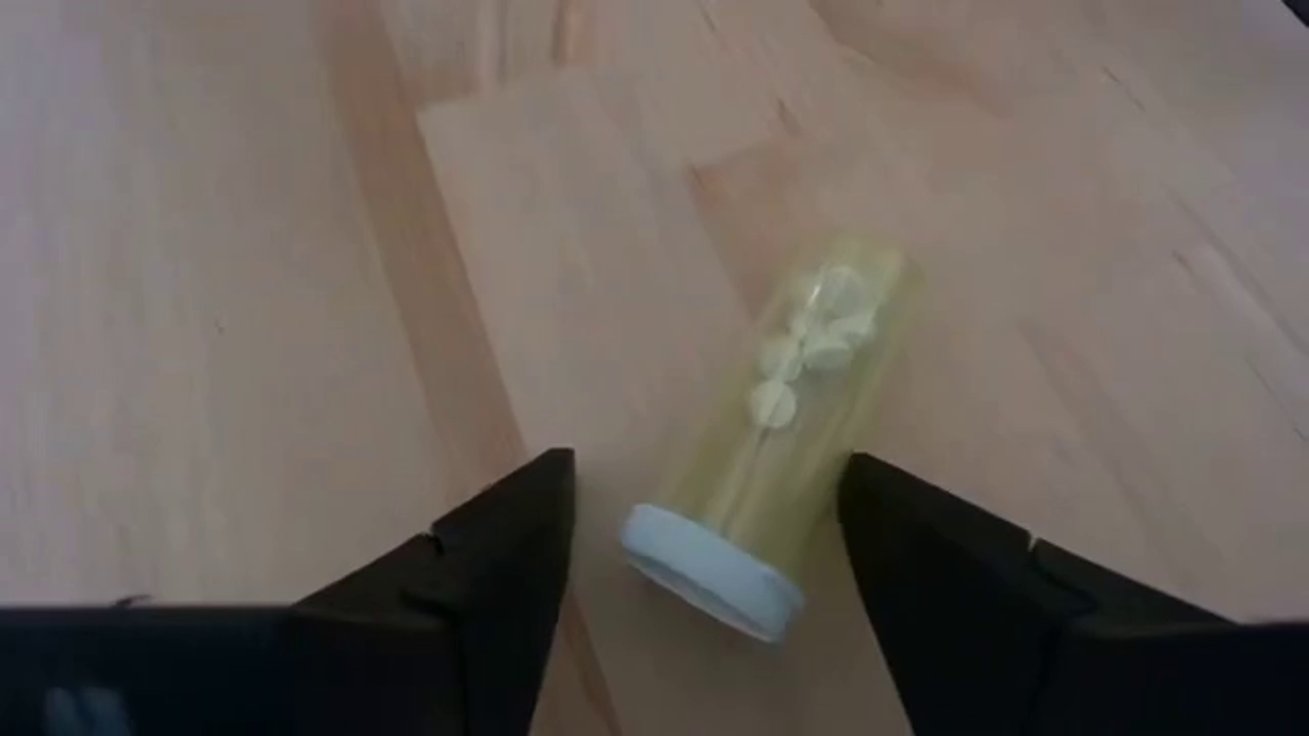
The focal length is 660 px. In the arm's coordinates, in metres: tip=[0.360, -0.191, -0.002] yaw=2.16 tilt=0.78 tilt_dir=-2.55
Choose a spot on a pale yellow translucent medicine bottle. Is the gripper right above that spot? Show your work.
Pale yellow translucent medicine bottle: pixel (788, 442)
Going straight down, the gripper lands at: (721, 489)
Gap right in the image ≈ 0.011 m
Gap up in the image ≈ 0.007 m
Image right, in the arm's axes = (cos(yaw), sin(yaw)) = (cos(2.16), sin(2.16)) = (-0.556, 0.831)
Image up, in the arm's axes = (-sin(yaw), cos(yaw)) = (-0.831, -0.556)
Move = gap right × image right + gap up × image up = 0.011 × (-0.556, 0.831) + 0.007 × (-0.831, -0.556) = (-0.012, 0.005) m
New position = tip + move = (0.360, -0.191) + (-0.012, 0.005) = (0.348, -0.186) m
Distance to move = √((-0.012)² + 0.005²) = 0.013 m
Lined up (within 0.02 m)? 0.013 < 0.02, so yes
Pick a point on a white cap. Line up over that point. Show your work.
White cap: pixel (712, 569)
Going straight down, the gripper lands at: (721, 489)
Gap right in the image ≈ -0.002 m
Gap up in the image ≈ -0.014 m
Image right, in the arm's axes = (cos(yaw), sin(yaw)) = (cos(2.16), sin(2.16)) = (-0.556, 0.831)
Image up, in the arm's axes = (-sin(yaw), cos(yaw)) = (-0.831, -0.556)
Move = gap right × image right + gap up × image up = -0.002 × (-0.556, 0.831) + (-0.014) × (-0.831, -0.556) = (0.013, 0.006) m
New position = tip + move = (0.360, -0.191) + (0.013, 0.006) = (0.373, -0.185) m
Distance to move = √(0.013² + 0.006²) = 0.014 m
Lined up before the move (within 0.02 m)? 0.014 < 0.02, so yes
